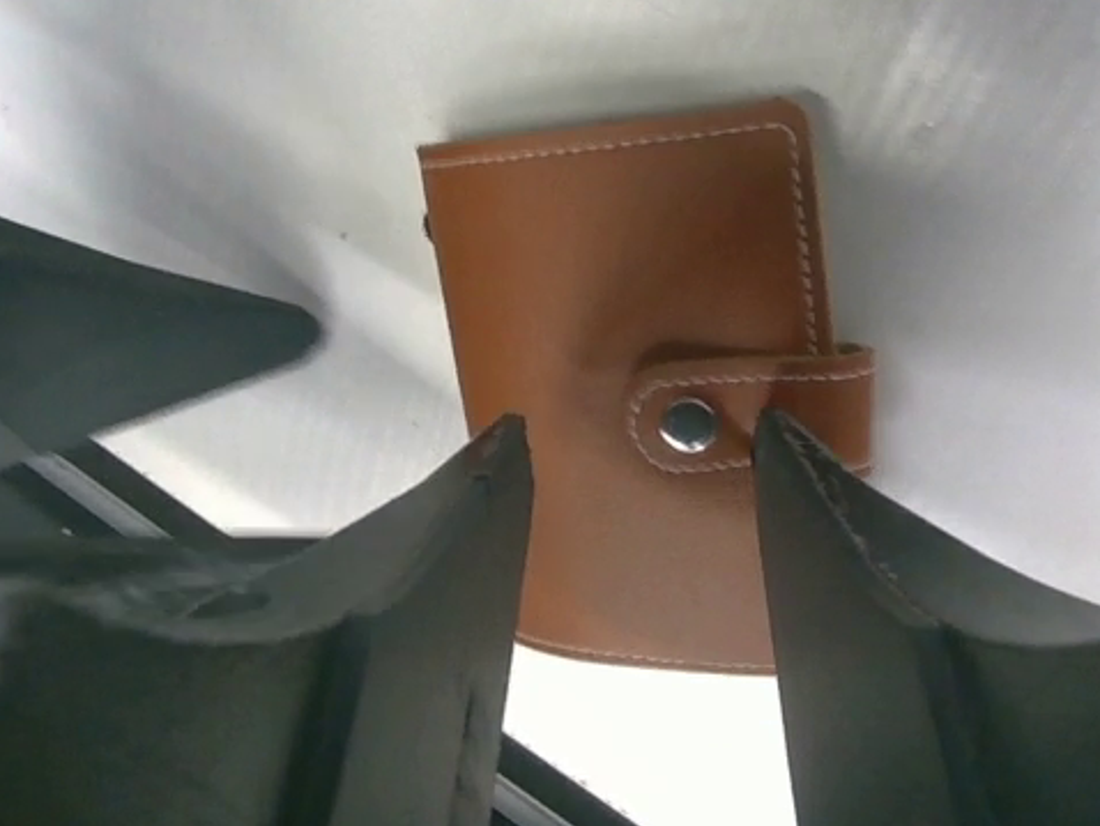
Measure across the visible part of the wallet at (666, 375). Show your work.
Physical size ≈ 10.5 cm
Edge pixels: (616, 120), (724, 671)
Apparent size = √((724 − 616)² + (671 − 120)²) = 561 px
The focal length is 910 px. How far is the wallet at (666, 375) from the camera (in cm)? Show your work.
Depth = focal length × physical size ÷ apparent size = 910 × 10.5 ÷ 561 = 17.0 cm
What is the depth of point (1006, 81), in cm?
14.1
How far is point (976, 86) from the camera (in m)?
0.143
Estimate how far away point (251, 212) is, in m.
0.215
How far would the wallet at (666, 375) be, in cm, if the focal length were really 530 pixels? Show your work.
Depth = focal length × physical size ÷ apparent size = 530 × 10.5 ÷ 561 = 9.9 cm
